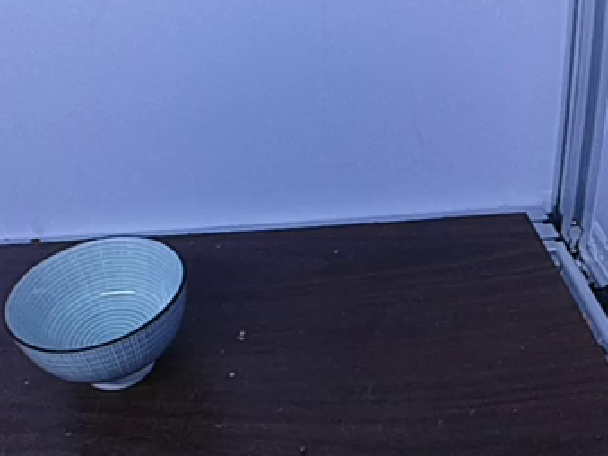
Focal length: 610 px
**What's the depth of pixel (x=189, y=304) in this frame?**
41.6 centimeters.

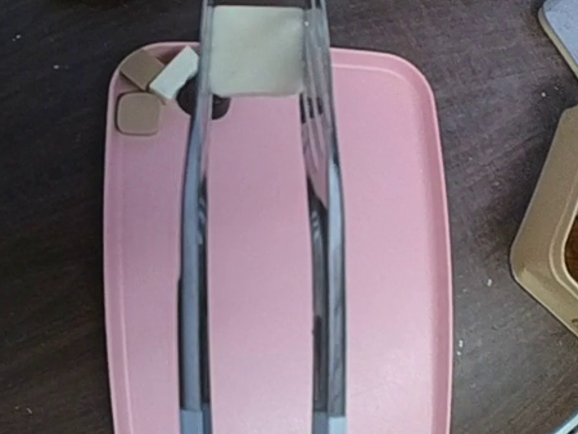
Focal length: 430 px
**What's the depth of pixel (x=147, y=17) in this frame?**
27.2 centimeters.

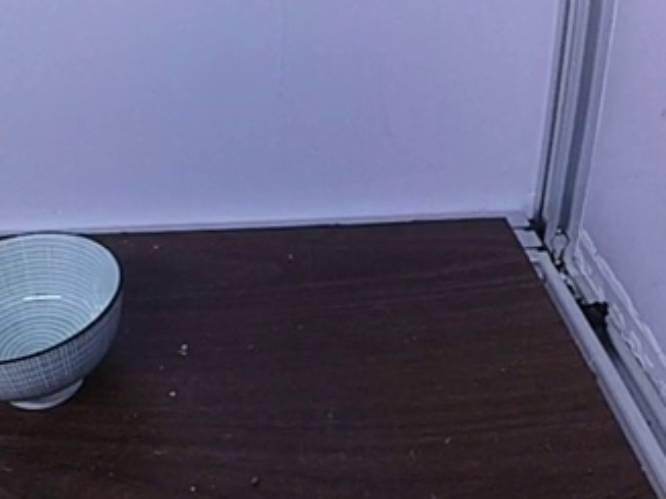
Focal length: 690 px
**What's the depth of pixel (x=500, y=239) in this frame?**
47.1 centimeters.

